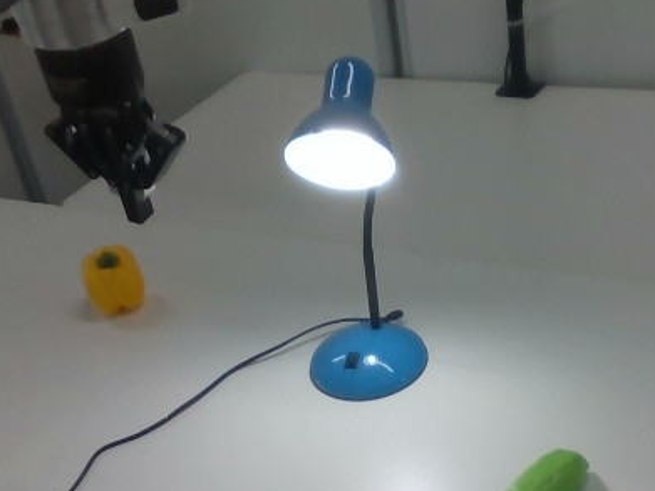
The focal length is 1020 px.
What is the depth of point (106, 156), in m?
0.85
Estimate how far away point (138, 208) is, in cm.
88.6
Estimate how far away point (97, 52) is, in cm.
77.2
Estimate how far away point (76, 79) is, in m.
0.78
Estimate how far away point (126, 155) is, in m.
0.84
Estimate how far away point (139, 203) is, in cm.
88.2
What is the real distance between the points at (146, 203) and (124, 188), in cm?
2.4
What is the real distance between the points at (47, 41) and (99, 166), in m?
0.14
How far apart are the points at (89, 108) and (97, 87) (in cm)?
1.9
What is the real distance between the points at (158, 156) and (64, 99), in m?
0.08
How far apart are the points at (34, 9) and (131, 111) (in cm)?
10.9
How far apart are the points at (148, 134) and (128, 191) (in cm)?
6.8
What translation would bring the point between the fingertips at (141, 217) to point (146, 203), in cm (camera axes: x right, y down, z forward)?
0.9, -1.0, -2.0
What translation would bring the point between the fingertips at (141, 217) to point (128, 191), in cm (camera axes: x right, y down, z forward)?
-0.3, -1.9, -3.2
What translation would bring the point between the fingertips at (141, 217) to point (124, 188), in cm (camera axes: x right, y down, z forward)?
-0.5, -2.2, -3.5
